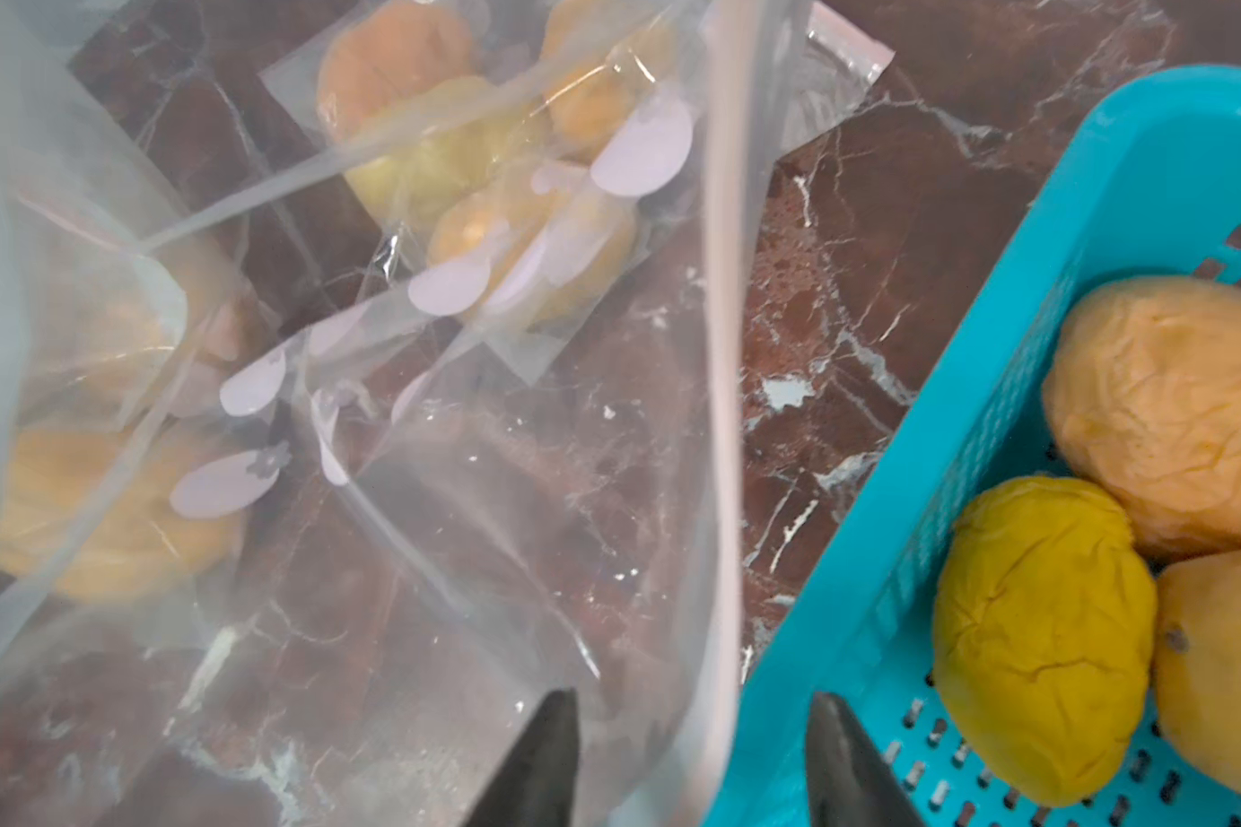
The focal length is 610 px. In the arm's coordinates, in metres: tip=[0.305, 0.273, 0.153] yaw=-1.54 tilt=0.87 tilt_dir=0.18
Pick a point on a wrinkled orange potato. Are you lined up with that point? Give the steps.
Wrinkled orange potato: at (1176, 388)
Going straight down, the gripper lands at: (718, 700)
Error right in the image: about 0.125 m
Error up in the image: about 0.073 m
Image right, in the arm's axes = (cos(yaw), sin(yaw)) = (cos(-1.54), sin(-1.54)) = (0.031, -1.000)
Image up, in the arm's axes = (-sin(yaw), cos(yaw)) = (1.000, 0.031)
Move = error right * image right + error up * image up = 0.125 * (0.031, -1.000) + 0.073 * (1.000, 0.031) = (0.077, -0.123) m
Target = tip + move = (0.305, 0.273) + (0.077, -0.123) = (0.382, 0.150) m
Distance to move = sqrt(0.077^2 + (-0.123)^2) = 0.145 m
Lined up (within 0.02 m)? 0.145 >= 0.02, so no
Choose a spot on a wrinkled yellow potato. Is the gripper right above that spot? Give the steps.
Wrinkled yellow potato: at (1044, 602)
Going straight down, the gripper lands at: (718, 700)
Error right in the image: about 0.087 m
Error up in the image: about 0.021 m
Image right, in the arm's axes = (cos(yaw), sin(yaw)) = (cos(-1.54), sin(-1.54)) = (0.031, -1.000)
Image up, in the arm's axes = (-sin(yaw), cos(yaw)) = (1.000, 0.031)
Move = error right * image right + error up * image up = 0.087 * (0.031, -1.000) + 0.021 * (1.000, 0.031) = (0.024, -0.086) m
Target = tip + move = (0.305, 0.273) + (0.024, -0.086) = (0.329, 0.187) m
Distance to move = sqrt(0.024^2 + (-0.086)^2) = 0.089 m
Lined up (within 0.02 m)? 0.089 >= 0.02, so no
